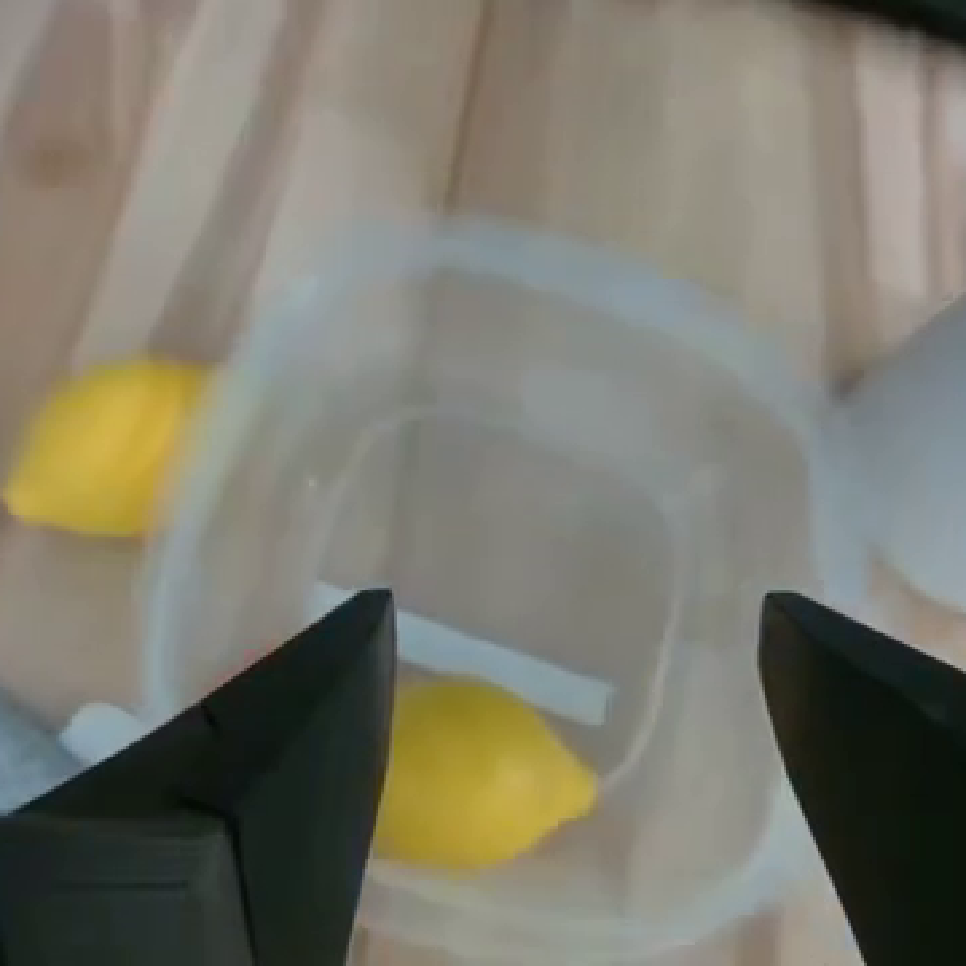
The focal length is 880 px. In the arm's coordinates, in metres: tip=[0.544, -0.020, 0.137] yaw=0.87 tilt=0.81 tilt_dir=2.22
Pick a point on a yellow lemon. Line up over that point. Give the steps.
Yellow lemon: at (489, 782)
Where the gripper would land: (471, 734)
Offset right in the image ≈ 0.004 m
Offset up in the image ≈ -0.010 m
Image right, in the arm's axes = (cos(yaw), sin(yaw)) = (cos(0.87), sin(0.87)) = (0.645, 0.764)
Image up, in the arm's axes = (-sin(yaw), cos(yaw)) = (-0.764, 0.645)
Move = offset right · image right + offset up · image up = 0.004 · (0.645, 0.764) + (-0.010) · (-0.764, 0.645) = (0.010, -0.003) m
Target = tip + move = (0.544, -0.020) + (0.010, -0.003) = (0.554, -0.023) m
Length of the move = √(0.010² + (-0.003)²) = 0.010 m
Lined up before the move (within 0.02 m)? 0.010 < 0.02, so yes
